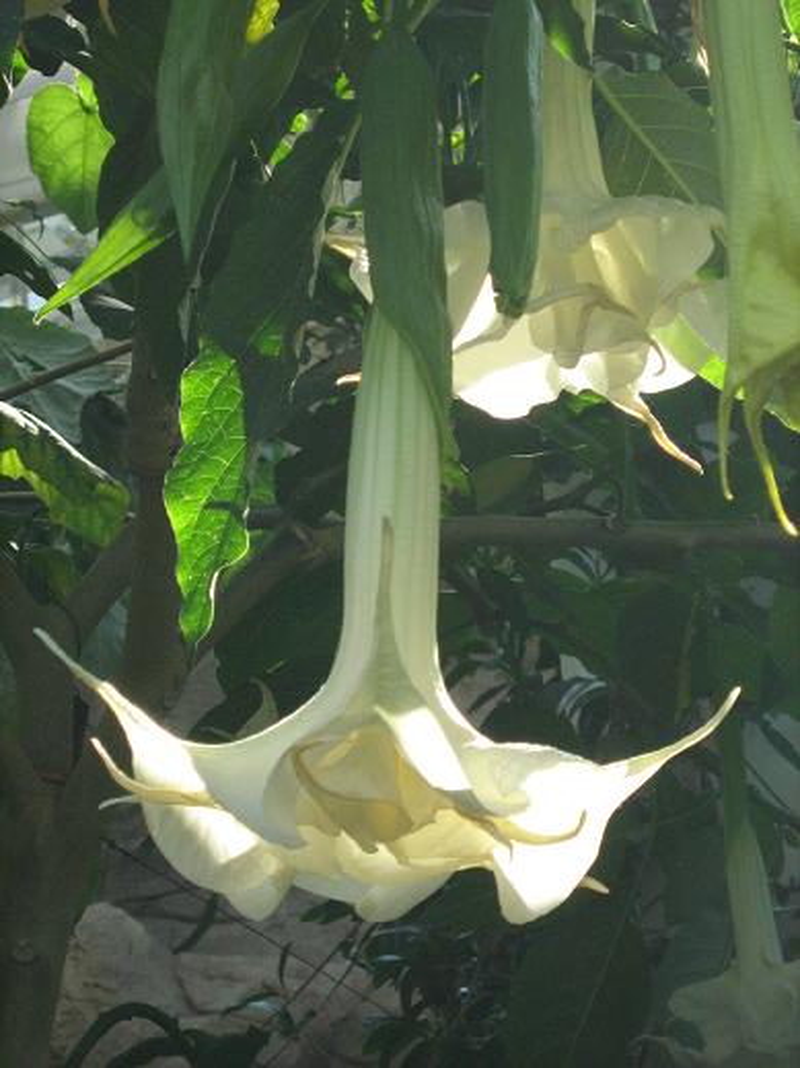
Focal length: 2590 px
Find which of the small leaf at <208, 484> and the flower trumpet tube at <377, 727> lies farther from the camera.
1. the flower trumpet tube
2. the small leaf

2. the small leaf

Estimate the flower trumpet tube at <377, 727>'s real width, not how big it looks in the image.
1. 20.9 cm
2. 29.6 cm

1. 20.9 cm

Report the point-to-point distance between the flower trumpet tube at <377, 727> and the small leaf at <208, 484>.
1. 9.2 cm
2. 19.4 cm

2. 19.4 cm

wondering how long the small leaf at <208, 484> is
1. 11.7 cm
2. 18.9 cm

1. 11.7 cm

